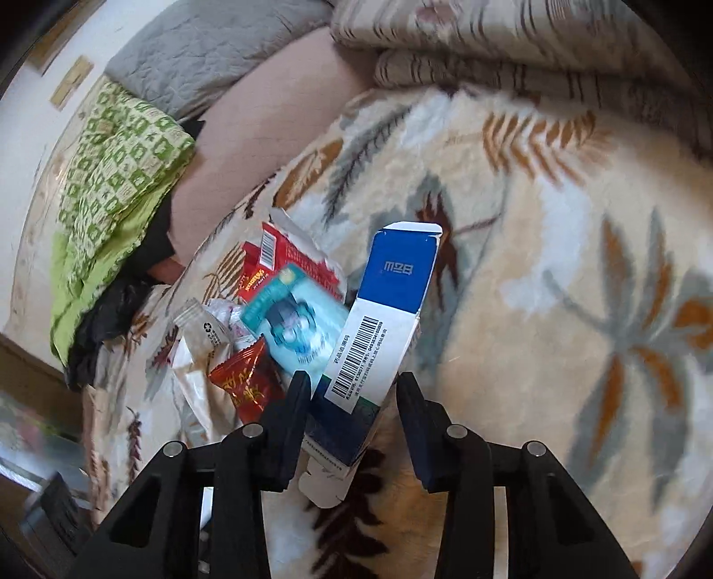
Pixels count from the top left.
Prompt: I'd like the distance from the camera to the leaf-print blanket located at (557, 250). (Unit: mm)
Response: 127 millimeters.

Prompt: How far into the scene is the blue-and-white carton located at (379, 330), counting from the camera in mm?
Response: 106 millimeters.

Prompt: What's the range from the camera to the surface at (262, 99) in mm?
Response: 398 millimeters.

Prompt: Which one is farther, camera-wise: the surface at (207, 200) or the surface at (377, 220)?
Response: The surface at (207, 200).

